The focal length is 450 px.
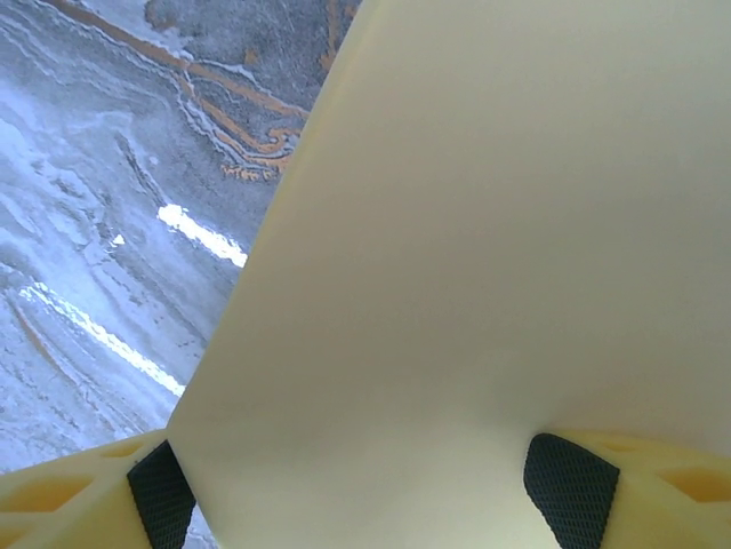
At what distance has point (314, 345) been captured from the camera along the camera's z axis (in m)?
0.084

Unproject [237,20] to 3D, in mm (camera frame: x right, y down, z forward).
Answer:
(-22, -43, 75)

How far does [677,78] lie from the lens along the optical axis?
0.062 metres

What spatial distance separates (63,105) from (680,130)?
0.109m

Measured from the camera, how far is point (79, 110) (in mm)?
87

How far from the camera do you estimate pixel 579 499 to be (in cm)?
7.3

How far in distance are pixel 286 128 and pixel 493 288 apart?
0.046 metres

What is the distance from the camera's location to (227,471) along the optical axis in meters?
0.091

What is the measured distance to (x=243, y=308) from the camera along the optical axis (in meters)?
0.084

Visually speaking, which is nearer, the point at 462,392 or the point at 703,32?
the point at 703,32

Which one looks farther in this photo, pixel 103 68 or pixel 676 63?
pixel 103 68

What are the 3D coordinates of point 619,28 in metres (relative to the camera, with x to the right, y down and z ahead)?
(0.036, -0.035, 0.062)

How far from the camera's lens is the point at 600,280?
0.239 ft

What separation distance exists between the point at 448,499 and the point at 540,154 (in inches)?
2.86

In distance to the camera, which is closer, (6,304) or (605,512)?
(605,512)

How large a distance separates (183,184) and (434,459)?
0.075 meters

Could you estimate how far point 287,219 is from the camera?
0.256 ft

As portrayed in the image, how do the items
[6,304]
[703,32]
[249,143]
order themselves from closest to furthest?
1. [703,32]
2. [249,143]
3. [6,304]

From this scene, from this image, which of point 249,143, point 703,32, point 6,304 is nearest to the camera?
point 703,32

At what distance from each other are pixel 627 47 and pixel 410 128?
0.032 m

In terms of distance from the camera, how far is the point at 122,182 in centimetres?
9.0

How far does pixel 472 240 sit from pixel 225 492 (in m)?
0.072

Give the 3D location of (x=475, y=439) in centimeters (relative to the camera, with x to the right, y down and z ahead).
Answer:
(2.2, 3.3, 8.9)
